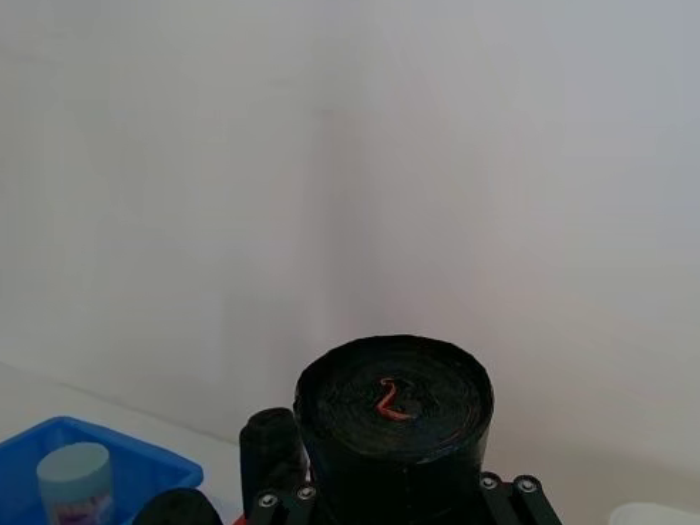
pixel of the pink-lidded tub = Can't see any pink-lidded tub.
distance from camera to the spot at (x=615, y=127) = 0.367 m.
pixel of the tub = (x=76, y=497)
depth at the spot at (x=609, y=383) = 0.405 m.
